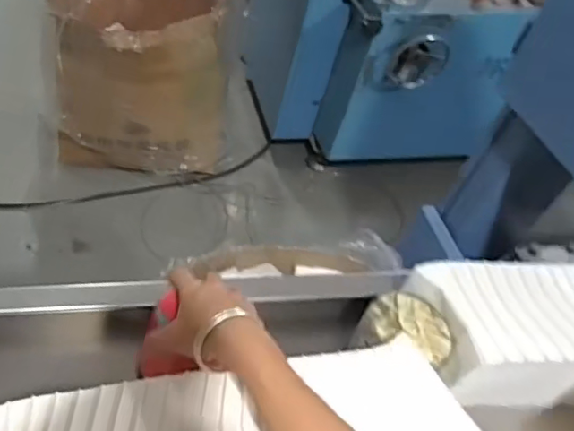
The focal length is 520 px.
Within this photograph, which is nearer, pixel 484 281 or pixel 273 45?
pixel 484 281

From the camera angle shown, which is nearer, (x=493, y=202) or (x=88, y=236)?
(x=493, y=202)

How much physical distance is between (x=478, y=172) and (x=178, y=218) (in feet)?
3.605

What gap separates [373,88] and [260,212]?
537mm

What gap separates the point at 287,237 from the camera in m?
1.786

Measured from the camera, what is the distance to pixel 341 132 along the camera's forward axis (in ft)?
6.050

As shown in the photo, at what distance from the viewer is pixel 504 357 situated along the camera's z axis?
0.599 meters

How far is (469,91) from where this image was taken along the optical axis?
1.645m

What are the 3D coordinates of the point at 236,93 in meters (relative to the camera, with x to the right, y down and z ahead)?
(-0.201, -0.489, 2.048)

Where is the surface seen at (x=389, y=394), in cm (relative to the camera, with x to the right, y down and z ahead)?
(8.4, 15.7, 54.2)

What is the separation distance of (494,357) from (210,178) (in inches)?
58.32

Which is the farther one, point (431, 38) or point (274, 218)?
point (274, 218)

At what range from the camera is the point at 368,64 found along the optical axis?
1.619m

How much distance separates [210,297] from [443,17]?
133.4cm

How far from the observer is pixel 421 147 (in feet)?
5.904

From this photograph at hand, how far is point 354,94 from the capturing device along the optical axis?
1.728m

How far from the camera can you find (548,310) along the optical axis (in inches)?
25.87

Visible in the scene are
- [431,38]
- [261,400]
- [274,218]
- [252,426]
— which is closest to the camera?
[261,400]

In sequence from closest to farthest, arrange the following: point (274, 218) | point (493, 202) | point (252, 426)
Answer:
point (252, 426), point (493, 202), point (274, 218)

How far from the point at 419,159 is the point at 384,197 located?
219 millimetres

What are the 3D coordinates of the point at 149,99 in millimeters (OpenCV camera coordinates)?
(-440, -372, 1605)

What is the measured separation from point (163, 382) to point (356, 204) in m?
1.640

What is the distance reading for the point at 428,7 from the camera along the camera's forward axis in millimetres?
1579
